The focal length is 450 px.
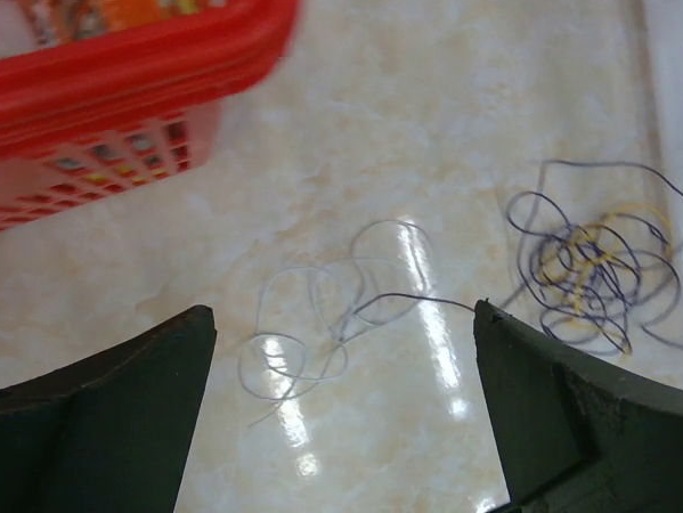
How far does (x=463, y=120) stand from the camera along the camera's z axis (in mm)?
369

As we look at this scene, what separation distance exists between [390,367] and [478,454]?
109 mm

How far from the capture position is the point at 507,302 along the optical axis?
14.82 inches

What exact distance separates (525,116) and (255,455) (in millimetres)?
352

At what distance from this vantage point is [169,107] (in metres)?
0.108

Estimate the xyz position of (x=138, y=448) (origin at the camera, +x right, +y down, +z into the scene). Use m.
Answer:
(-0.044, 0.041, 0.095)

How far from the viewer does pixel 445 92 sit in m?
0.366

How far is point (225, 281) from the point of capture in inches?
12.97

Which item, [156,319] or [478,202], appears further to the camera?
[478,202]

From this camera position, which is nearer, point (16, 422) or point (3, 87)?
point (16, 422)

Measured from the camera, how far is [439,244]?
0.364 meters

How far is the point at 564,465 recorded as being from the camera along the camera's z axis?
87mm

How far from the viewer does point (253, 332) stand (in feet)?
1.094

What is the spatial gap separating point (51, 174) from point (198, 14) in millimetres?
132

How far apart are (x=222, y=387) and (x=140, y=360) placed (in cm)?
24.7

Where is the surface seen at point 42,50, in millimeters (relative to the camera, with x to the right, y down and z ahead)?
(-60, -41, 88)

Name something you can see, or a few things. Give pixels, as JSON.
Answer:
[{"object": "pale looped cable", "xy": [322, 315]}]

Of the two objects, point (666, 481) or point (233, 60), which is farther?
point (233, 60)
